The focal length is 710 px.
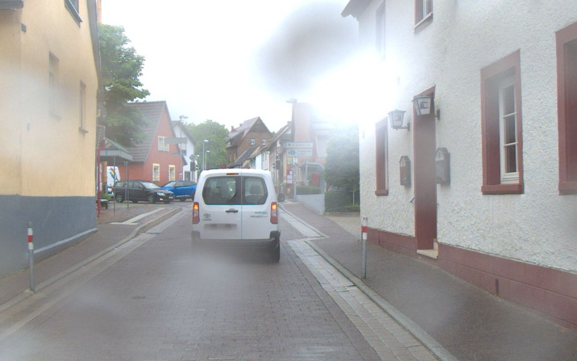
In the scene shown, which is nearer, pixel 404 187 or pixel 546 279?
pixel 546 279

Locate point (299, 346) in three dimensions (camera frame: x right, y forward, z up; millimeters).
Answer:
(104, 7018, -1566)

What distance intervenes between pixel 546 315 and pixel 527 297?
19.9 inches

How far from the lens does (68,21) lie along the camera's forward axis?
51.8 feet

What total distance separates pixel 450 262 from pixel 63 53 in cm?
935

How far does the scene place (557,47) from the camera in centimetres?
763

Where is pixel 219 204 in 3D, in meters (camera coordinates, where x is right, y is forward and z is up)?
(-1.31, 13.42, -0.44)

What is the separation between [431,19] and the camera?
1239cm

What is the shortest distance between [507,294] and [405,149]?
17.9 feet

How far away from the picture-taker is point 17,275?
11.7 meters

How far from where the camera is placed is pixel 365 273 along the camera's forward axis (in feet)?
37.4

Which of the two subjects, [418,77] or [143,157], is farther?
[143,157]

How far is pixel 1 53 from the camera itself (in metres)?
12.1

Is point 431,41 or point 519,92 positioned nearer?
point 519,92

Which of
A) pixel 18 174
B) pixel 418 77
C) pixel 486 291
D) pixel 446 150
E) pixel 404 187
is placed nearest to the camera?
pixel 486 291

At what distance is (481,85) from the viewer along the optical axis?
32.2 feet

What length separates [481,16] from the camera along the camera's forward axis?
32.5 ft

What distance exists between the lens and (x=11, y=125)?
39.8 ft

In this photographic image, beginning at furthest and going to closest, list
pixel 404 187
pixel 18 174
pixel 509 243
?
pixel 404 187 > pixel 18 174 > pixel 509 243

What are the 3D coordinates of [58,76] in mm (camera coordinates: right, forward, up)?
(-4978, 15103, 2139)

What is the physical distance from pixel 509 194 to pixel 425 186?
13.9 ft

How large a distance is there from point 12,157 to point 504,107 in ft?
26.7

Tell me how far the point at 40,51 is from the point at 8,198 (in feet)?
10.6
